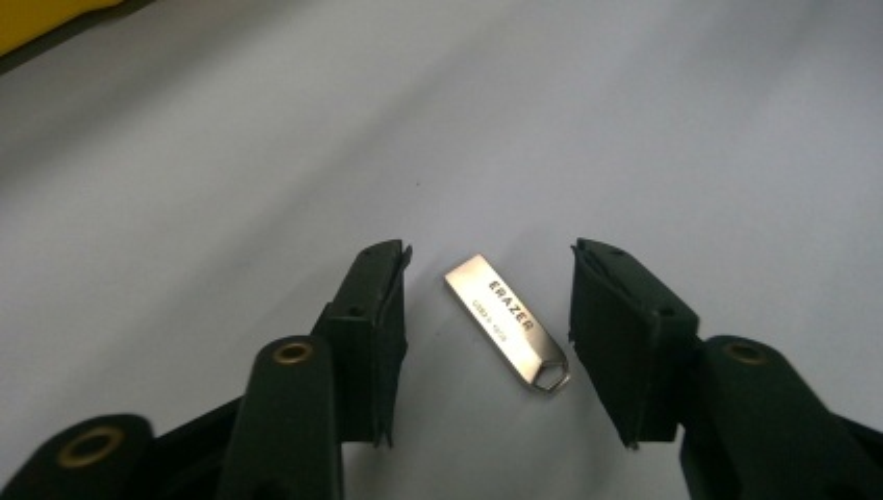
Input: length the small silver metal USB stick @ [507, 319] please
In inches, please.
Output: About 1.5 inches.
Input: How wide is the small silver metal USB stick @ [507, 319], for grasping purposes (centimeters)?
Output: About 1.2 centimeters.
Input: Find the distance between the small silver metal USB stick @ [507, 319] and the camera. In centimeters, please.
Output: It's 11.3 centimeters away.
